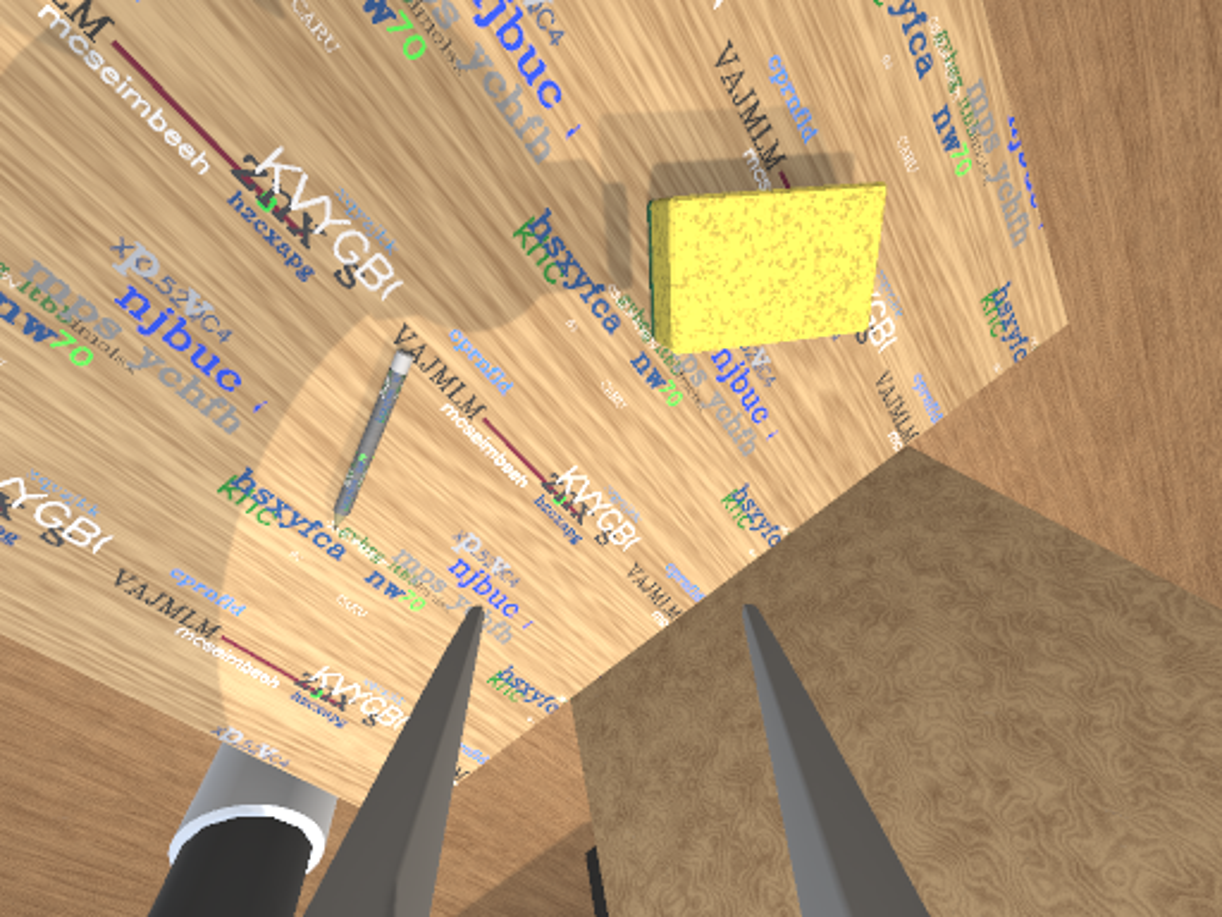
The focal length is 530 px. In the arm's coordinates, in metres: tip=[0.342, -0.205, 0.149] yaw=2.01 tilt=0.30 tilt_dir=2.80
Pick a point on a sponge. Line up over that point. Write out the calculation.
Sponge: pixel (762, 266)
Going straight down, the gripper lands at: (548, 414)
Error right in the image ≈ 0.099 m
Error up in the image ≈ 0.077 m
Image right, in the arm's axes = (cos(yaw), sin(yaw)) = (cos(2.01), sin(2.01)) = (-0.425, 0.905)
Image up, in the arm's axes = (-sin(yaw), cos(yaw)) = (-0.905, -0.425)
Move = error right · image right + error up · image up = 0.099 · (-0.425, 0.905) + 0.077 · (-0.905, -0.425) = (-0.112, 0.057) m
Goal = tip + move = (0.342, -0.205) + (-0.112, 0.057) = (0.230, -0.148) m
Length of the move = √((-0.112)² + 0.057²) = 0.126 m
Lined up to begin with (within 0.02 m)? 0.126 ≥ 0.02, so no
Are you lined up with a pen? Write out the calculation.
Pen: pixel (373, 433)
Going straight down, the gripper lands at: (548, 414)
Error right in the image ≈ -0.088 m
Error up in the image ≈ 0.001 m
Image right, in the arm's axes = (cos(yaw), sin(yaw)) = (cos(2.01), sin(2.01)) = (-0.425, 0.905)
Image up, in the arm's axes = (-sin(yaw), cos(yaw)) = (-0.905, -0.425)
Move = error right · image right + error up · image up = -0.088 · (-0.425, 0.905) + 0.001 · (-0.905, -0.425) = (0.036, -0.080) m
Goal = tip + move = (0.342, -0.205) + (0.036, -0.080) = (0.378, -0.285) m
Length of the move = √(0.036² + (-0.080)²) = 0.088 m
Lined up (within 0.02 m)? 0.088 ≥ 0.02, so no
